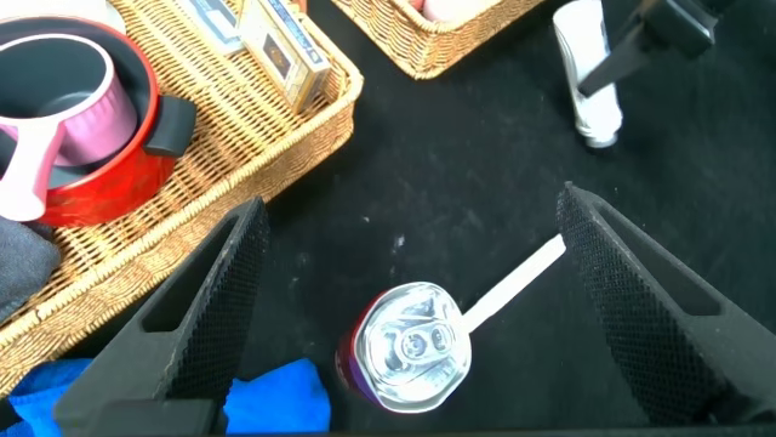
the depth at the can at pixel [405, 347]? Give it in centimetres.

16.9

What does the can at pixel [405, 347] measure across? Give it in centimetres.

5.0

